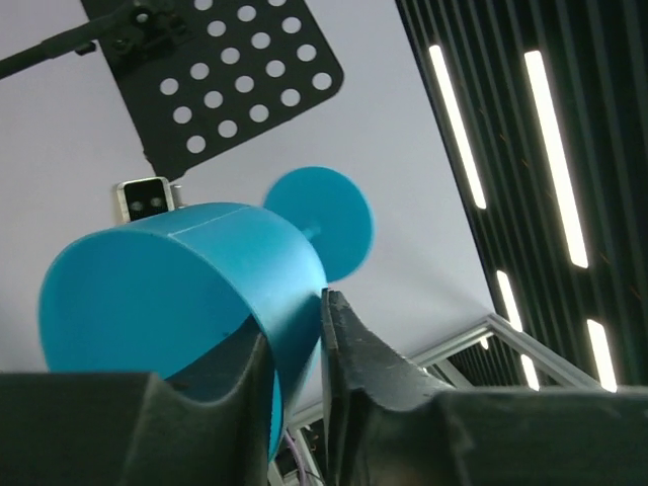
The point at x=9, y=368 is at a depth of 80.8 cm.
The distance from the camera to the point at x=21, y=144 exceeds that to the point at x=243, y=329 by 61.6 cm.
The point at x=530, y=232 sits 261.4 cm from the camera.
Of the point at x=28, y=215 and the point at x=158, y=385, the one with the larger depth is the point at x=28, y=215.
The z-distance from the camera to the point at x=53, y=308 is 14.5 cm.
Measured point to point, the point at x=9, y=368 and the point at x=243, y=329 are 94.3 cm apart.
